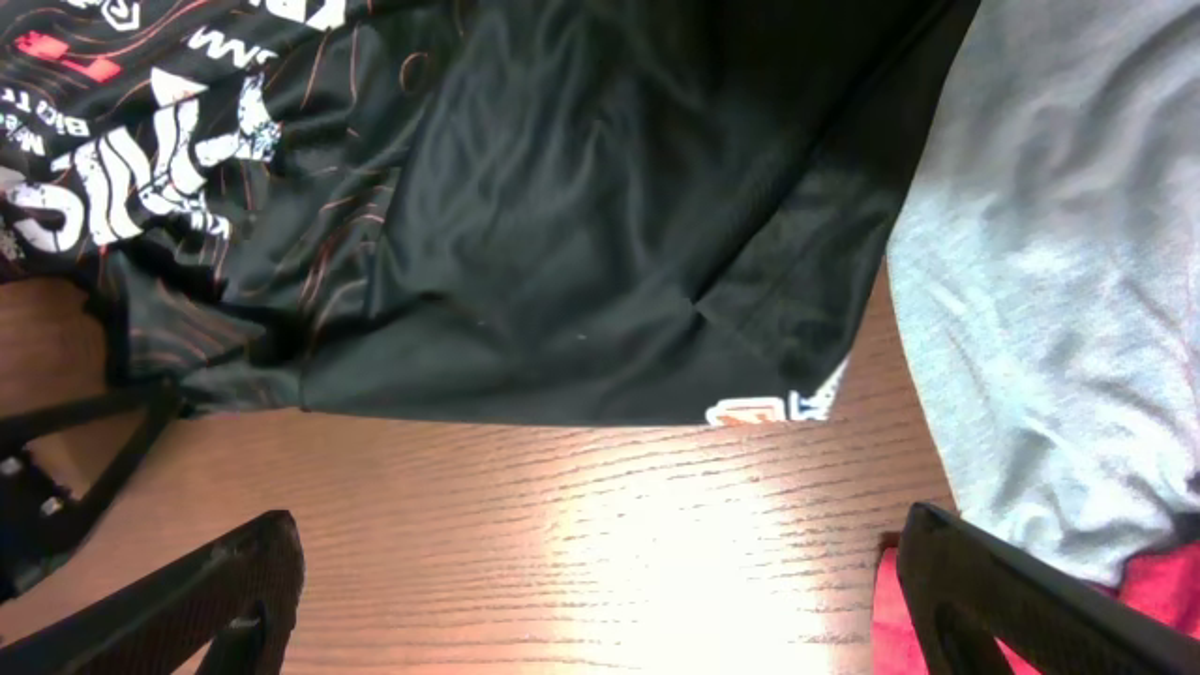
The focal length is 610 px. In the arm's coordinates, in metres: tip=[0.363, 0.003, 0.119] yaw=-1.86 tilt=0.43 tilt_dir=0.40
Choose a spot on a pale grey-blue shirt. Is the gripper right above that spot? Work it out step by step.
Pale grey-blue shirt: pixel (1069, 280)
Going straight down, the gripper lands at: (696, 397)
Error right in the picture ≈ 0.110 m
Error up in the picture ≈ 0.043 m
Picture right, in the arm's axes = (cos(yaw), sin(yaw)) = (cos(-1.86), sin(-1.86)) = (-0.285, -0.958)
Picture up, in the arm's axes = (-sin(yaw), cos(yaw)) = (0.958, -0.285)
Move = error right × picture right + error up × picture up = 0.110 × (-0.285, -0.958) + 0.043 × (0.958, -0.285) = (0.010, -0.118) m
Goal = tip + move = (0.363, 0.003) + (0.010, -0.118) = (0.373, -0.115) m
Length of the move = √(0.010² + (-0.118)²) = 0.118 m
Lined up (within 0.02 m)? 0.118 ≥ 0.02, so no
